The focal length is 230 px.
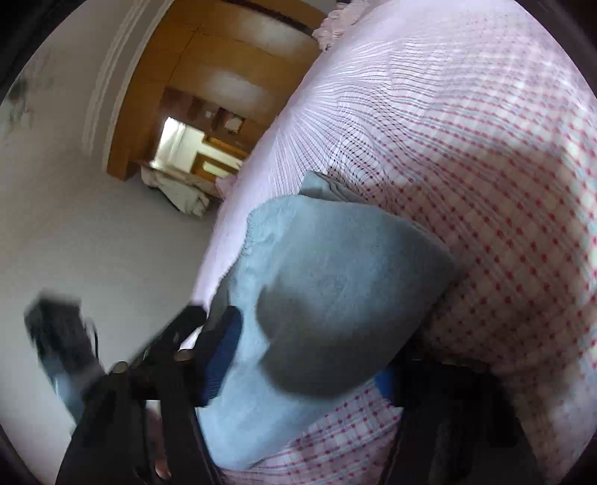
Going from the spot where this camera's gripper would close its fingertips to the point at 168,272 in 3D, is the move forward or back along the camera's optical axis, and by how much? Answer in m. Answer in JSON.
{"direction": "forward", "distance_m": 2.039}

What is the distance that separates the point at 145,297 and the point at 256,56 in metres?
3.103

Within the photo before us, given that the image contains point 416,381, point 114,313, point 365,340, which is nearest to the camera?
point 416,381

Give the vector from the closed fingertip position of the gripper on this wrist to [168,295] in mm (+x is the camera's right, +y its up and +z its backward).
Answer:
(-1275, -389, -1866)

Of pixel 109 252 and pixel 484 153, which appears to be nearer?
pixel 484 153

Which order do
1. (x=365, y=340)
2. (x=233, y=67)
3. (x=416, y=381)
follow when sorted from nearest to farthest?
(x=416, y=381), (x=365, y=340), (x=233, y=67)

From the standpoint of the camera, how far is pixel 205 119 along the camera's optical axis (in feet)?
9.357

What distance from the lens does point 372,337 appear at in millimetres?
78

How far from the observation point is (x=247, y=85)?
241.5cm

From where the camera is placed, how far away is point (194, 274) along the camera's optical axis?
2357 millimetres

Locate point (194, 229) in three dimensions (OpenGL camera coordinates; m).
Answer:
(-1.347, 0.299, -2.811)

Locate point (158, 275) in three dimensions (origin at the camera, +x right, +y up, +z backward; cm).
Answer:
(-142.9, -24.5, -206.8)

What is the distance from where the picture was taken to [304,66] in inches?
88.95

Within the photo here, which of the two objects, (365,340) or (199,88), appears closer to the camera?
(365,340)

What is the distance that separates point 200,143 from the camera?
3.296 m

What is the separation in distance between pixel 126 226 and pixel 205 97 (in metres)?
1.998

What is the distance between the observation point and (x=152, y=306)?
1808 millimetres

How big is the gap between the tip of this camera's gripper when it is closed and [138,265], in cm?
247.8

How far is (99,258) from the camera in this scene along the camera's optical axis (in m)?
1.685

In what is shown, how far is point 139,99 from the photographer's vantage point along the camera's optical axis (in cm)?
209.8

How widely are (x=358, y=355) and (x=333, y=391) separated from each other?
0.74 inches

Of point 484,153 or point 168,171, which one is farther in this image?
point 168,171

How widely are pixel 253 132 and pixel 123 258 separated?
2396mm

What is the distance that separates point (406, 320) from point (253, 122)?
3395 millimetres

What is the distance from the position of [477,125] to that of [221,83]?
336.7 cm

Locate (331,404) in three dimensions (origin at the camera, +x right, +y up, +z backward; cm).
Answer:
(1.4, -6.4, -8.0)

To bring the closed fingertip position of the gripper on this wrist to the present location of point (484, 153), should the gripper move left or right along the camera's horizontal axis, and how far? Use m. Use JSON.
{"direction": "right", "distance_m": 0.078}
